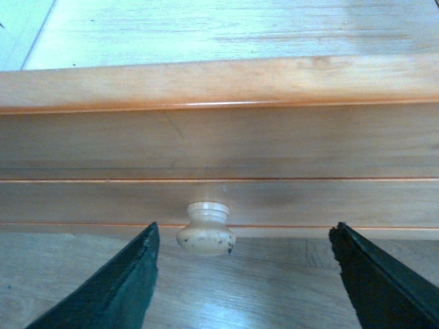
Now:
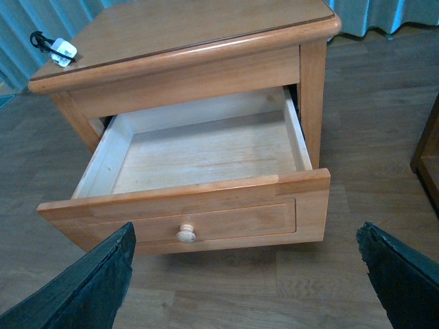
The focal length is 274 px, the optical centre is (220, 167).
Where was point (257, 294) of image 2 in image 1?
[277, 260]
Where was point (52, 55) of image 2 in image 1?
out of view
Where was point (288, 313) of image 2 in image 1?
[321, 291]
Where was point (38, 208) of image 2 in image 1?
out of view
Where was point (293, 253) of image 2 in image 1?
hidden
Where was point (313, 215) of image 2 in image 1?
out of view
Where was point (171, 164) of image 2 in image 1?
[156, 31]
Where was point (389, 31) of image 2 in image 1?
out of view
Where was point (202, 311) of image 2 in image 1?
[195, 278]
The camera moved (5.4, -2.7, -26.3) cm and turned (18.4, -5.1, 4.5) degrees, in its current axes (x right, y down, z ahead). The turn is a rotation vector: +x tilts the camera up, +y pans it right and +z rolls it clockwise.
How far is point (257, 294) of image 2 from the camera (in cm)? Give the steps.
Match in image 1: (277, 260)
Lens distortion: small
Corrected for the turn = (277, 260) rotated by (-18.4, 5.1, -4.5) degrees = (329, 372)
Disparity in y = 372 - 294 = 78 px
Pixels from centre = 372 - 167 = 205 px
Depth = (focal length * move down - pixels from centre * move ahead) / disparity = (274 * (-2.7) - 205 * (-26.3)) / 78 = (-739.8 - (-5391.5)) / 78 = 4651.7 / 78 = 59.6 cm
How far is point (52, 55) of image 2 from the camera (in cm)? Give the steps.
Match in image 1: out of view, so can't triangulate
Depth by eye ≈ 41.8 cm
